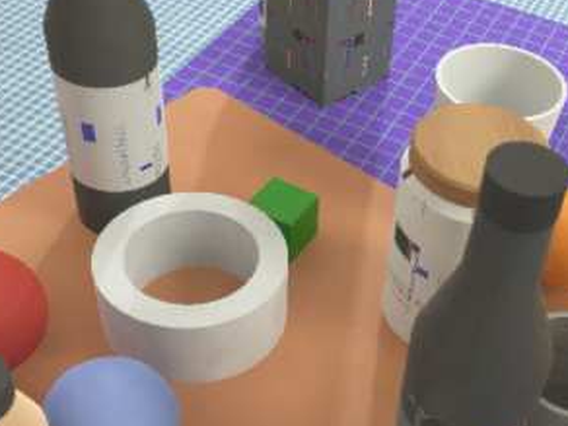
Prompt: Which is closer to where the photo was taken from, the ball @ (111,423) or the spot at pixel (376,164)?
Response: the ball @ (111,423)

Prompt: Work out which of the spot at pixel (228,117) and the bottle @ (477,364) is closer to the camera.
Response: the bottle @ (477,364)

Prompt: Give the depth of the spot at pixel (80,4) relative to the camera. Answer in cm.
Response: 51.5cm

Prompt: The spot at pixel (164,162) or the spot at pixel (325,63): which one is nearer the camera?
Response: the spot at pixel (164,162)

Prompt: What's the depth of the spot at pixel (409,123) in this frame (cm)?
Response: 72.1cm

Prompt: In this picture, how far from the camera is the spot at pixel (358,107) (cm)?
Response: 73.4cm

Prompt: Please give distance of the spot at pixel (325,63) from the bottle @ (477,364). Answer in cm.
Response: 39.1cm

